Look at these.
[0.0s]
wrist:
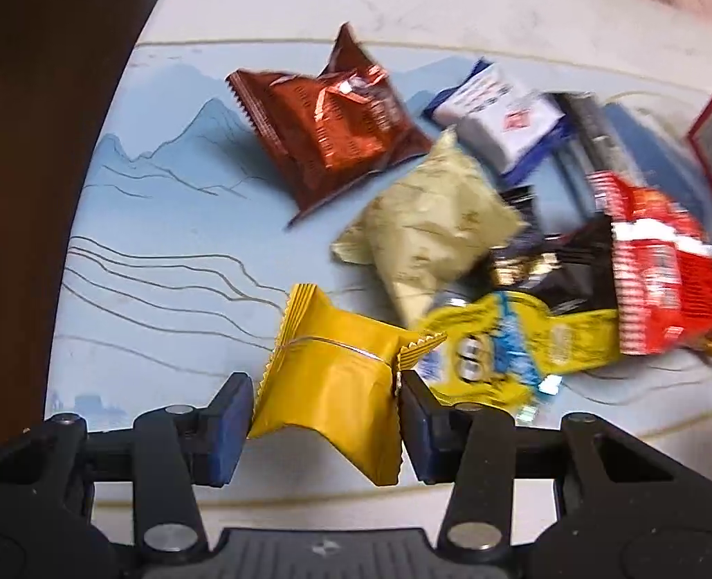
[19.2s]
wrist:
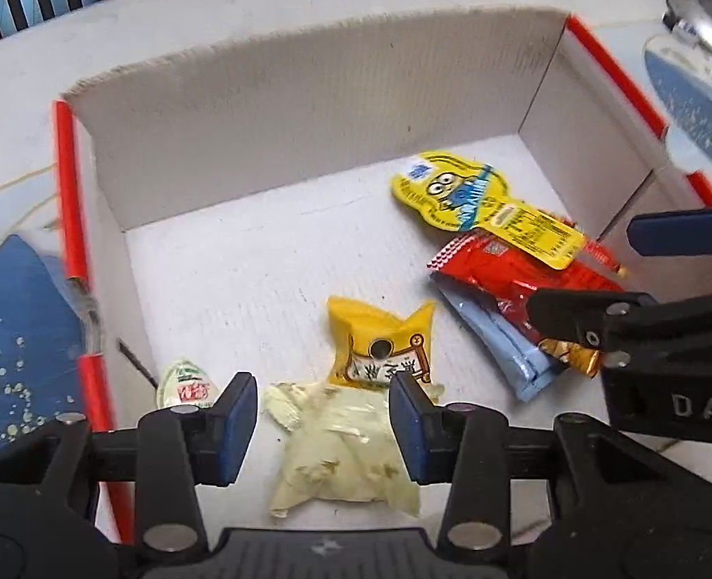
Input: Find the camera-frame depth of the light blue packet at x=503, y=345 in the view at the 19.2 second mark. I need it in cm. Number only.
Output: 25.1
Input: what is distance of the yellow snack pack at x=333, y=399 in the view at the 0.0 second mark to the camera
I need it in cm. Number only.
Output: 13.7
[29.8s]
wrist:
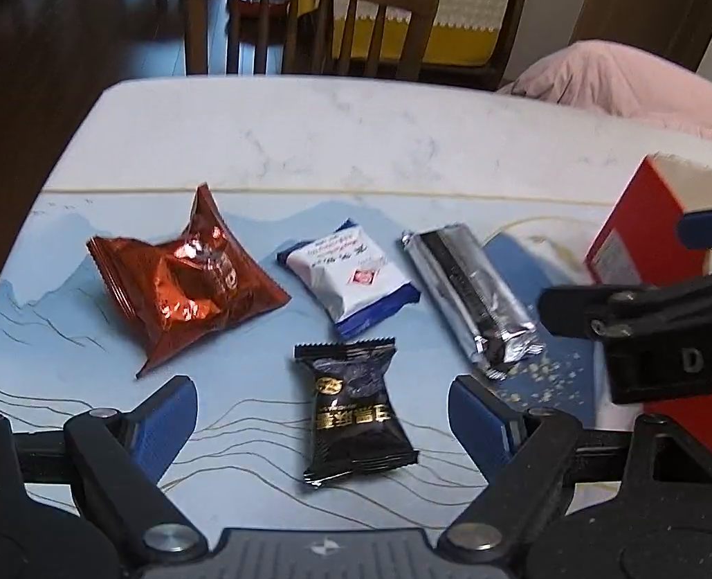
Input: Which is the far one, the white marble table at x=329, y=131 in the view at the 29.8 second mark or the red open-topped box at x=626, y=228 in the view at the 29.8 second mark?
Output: white marble table
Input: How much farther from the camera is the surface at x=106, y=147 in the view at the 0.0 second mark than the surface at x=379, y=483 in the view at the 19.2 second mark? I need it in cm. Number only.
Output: 5.6
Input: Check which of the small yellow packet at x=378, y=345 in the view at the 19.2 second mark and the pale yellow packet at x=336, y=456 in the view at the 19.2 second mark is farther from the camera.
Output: small yellow packet
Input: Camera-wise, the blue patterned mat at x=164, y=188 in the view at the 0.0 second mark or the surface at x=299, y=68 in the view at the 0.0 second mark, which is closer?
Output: blue patterned mat at x=164, y=188 in the view at the 0.0 second mark
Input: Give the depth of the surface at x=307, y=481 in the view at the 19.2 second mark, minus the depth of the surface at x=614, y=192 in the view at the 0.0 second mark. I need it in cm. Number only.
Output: -3.8
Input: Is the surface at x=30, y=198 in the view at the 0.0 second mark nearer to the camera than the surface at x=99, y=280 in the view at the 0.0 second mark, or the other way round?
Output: surface at x=99, y=280 in the view at the 0.0 second mark
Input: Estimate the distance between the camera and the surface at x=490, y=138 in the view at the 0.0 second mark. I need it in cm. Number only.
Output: 28.4
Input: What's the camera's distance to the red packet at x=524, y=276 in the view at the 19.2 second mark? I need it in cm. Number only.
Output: 24.0
